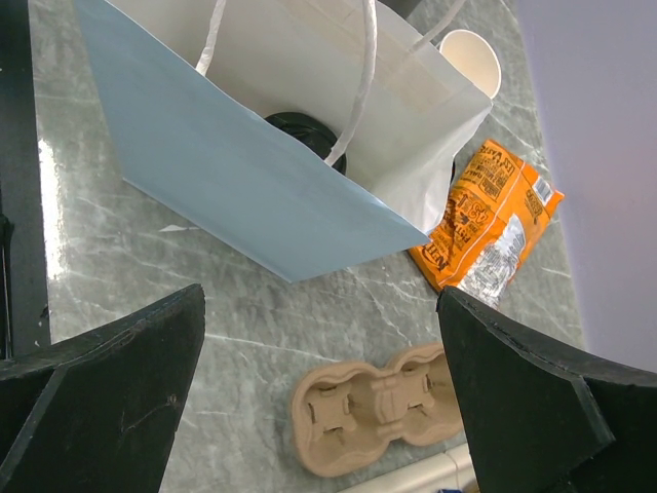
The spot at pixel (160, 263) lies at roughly 16.4 in from the camera.
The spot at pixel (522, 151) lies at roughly 25.6 in from the camera.
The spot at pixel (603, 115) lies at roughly 23.3 in from the camera.
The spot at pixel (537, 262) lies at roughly 24.7 in from the camera.
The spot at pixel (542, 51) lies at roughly 26.4 in from the camera.
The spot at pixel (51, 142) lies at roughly 15.6 in from the camera.
